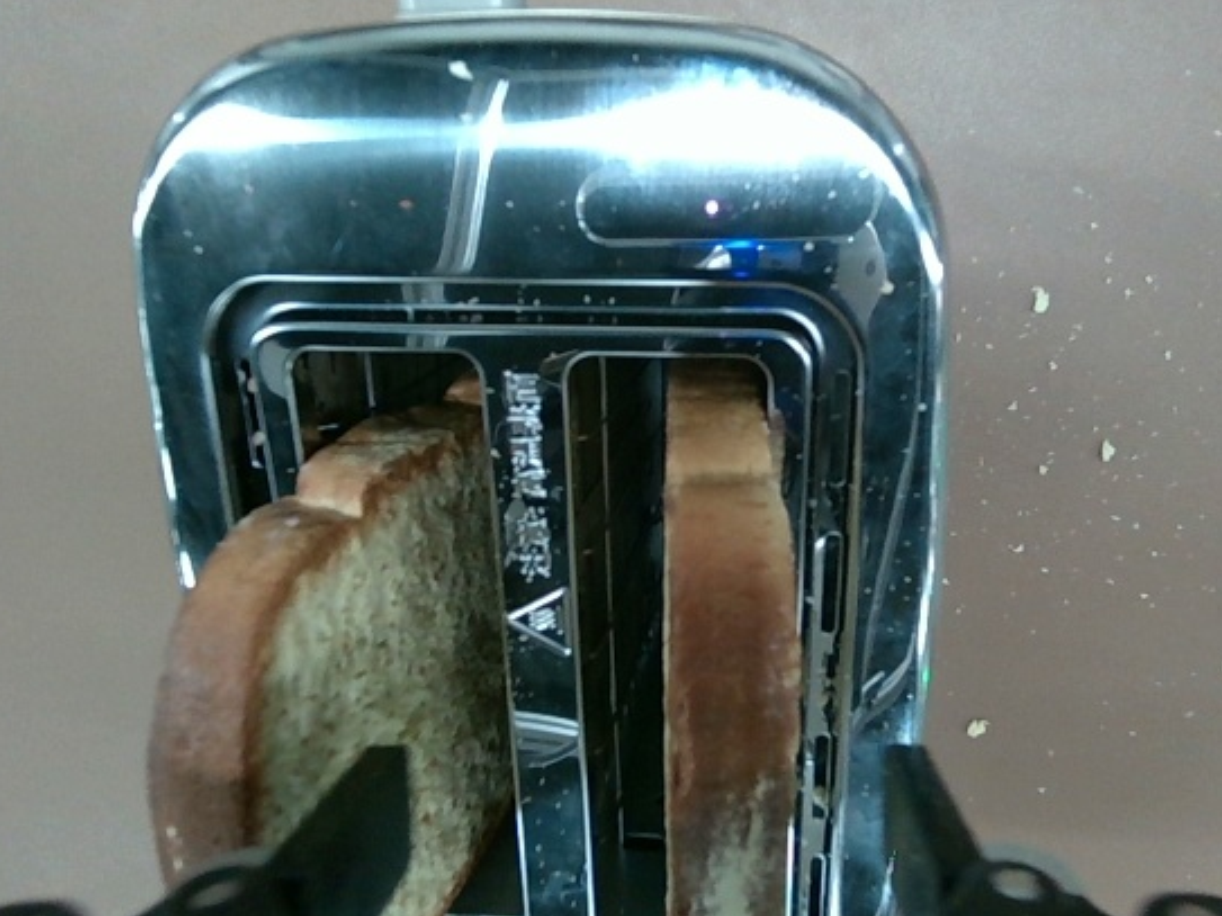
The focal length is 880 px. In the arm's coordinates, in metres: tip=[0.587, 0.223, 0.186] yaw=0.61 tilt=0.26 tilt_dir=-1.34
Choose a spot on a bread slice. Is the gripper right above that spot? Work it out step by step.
Bread slice: pixel (732, 633)
Spot straight below the gripper: (677, 637)
Error right in the image ≈ 0.019 m
Error up in the image ≈ 0.050 m
Image right, in the arm's axes = (cos(yaw), sin(yaw)) = (cos(0.61), sin(0.61)) = (0.820, 0.573)
Image up, in the arm's axes = (-sin(yaw), cos(yaw)) = (-0.573, 0.820)
Move = error right × image right + error up × image up = 0.019 × (0.820, 0.573) + 0.050 × (-0.573, 0.820) = (-0.013, 0.052) m
Goal = tip + move = (0.587, 0.223) + (-0.013, 0.052) = (0.574, 0.275) m
Distance to move = √((-0.013)² + 0.052²) = 0.054 m
Lined up (within 0.02 m)? 0.054 ≥ 0.02, so no
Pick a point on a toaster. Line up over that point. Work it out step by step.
Toaster: pixel (532, 205)
Spot straight below the gripper: (677, 637)
Error right in the image ≈ -0.016 m
Error up in the image ≈ 0.103 m
Image right, in the arm's axes = (cos(yaw), sin(yaw)) = (cos(0.61), sin(0.61)) = (0.820, 0.573)
Image up, in the arm's axes = (-sin(yaw), cos(yaw)) = (-0.573, 0.820)
Move = error right × image right + error up × image up = -0.016 × (0.820, 0.573) + 0.103 × (-0.573, 0.820) = (-0.072, 0.075) m
Goal = tip + move = (0.587, 0.223) + (-0.072, 0.075) = (0.515, 0.298) m
Distance to move = √((-0.072)² + 0.075²) = 0.104 m
Lined up before the move (within 0.02 m)? 0.104 ≥ 0.02, so no
